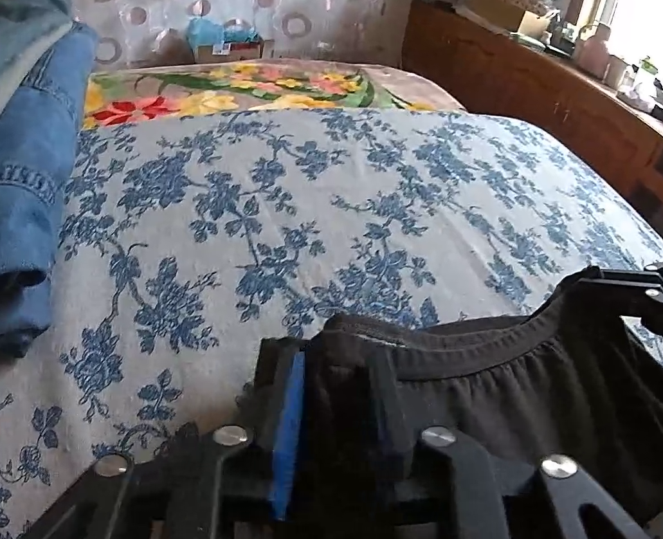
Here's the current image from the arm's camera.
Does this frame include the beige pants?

nope

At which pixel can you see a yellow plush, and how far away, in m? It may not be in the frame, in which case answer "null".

null

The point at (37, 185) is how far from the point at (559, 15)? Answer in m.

2.027 m

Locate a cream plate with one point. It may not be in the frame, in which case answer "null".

null

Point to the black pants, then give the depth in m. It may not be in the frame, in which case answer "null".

(507, 385), 0.138 m

